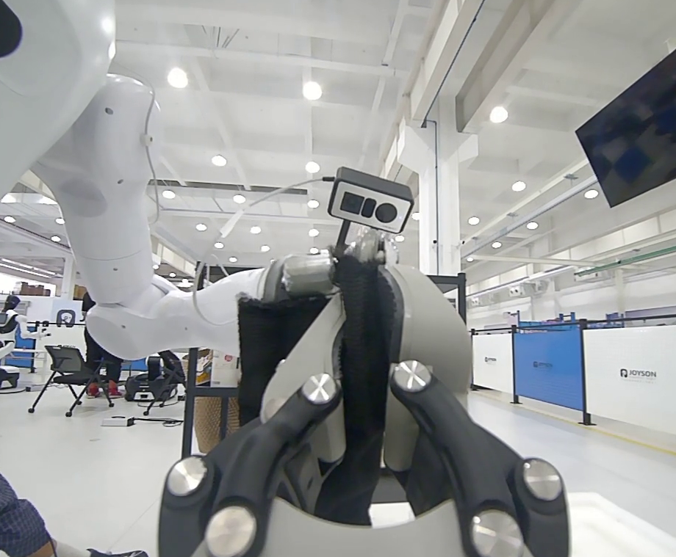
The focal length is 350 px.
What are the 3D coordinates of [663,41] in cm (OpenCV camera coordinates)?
(310.5, -231.4, 295.4)

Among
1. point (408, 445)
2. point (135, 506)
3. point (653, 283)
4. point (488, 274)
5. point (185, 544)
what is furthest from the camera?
point (488, 274)

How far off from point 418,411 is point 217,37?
16.366ft

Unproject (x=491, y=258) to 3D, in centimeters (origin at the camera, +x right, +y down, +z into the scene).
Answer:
(252.3, -32.4, 572.6)

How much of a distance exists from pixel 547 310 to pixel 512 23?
158.63 inches

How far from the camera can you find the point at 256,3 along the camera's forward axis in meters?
3.648

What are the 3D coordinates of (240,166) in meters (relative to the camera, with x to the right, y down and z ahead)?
(-1.606, -1.786, 5.921)

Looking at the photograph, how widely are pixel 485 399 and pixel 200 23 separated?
5671 millimetres

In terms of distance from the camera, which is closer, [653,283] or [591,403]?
[591,403]

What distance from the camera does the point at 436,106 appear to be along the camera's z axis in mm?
4335

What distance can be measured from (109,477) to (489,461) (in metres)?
2.550

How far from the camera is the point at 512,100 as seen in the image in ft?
13.190

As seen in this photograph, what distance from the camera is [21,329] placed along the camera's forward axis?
171.81 inches

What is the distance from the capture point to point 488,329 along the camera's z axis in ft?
16.918

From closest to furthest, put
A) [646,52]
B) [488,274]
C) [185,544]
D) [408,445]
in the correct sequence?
[185,544] < [408,445] < [646,52] < [488,274]

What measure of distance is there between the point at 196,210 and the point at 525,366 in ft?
18.905

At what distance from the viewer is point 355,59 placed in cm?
416.2

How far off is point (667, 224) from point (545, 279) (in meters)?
1.789

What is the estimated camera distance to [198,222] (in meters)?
6.423

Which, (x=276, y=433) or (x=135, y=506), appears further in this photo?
(x=135, y=506)

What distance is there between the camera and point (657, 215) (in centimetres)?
408.7

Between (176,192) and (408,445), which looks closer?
(408,445)

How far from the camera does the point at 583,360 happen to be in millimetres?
3347
